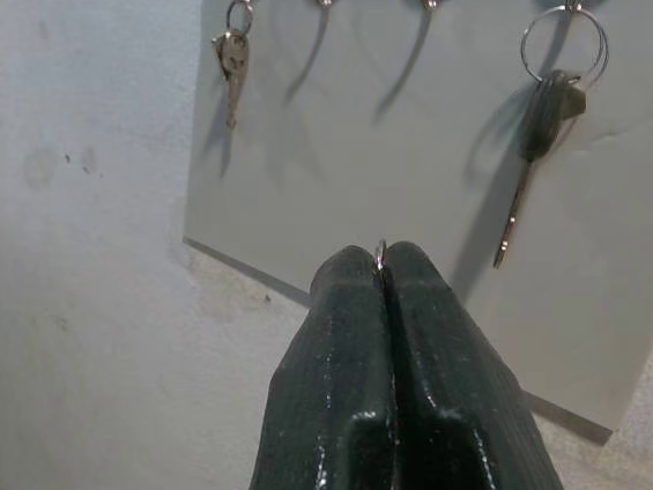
Measure how far the point at [128, 153] and the point at [564, 141] are from each other. Give it in millimeters.
321
Is the point at [564, 141] in front of the point at [138, 54], as seen from the camera? (yes/no)
yes
Give an estimate of the distance between the point at [105, 359] and the point at [93, 297]. Give it in millimeters.
61
In this picture, how far from the camera is the point at [128, 153] (millimeters)?
379
If you measured straight from the point at [138, 54] to the point at [71, 224] with a ruler, what would you get (millimeters)?
191
Depth reading at the point at [105, 359] (millimeters)?
451
Check whether the distance from the camera to the point at [71, 224] exceeds 700 mm. (yes/no)
no
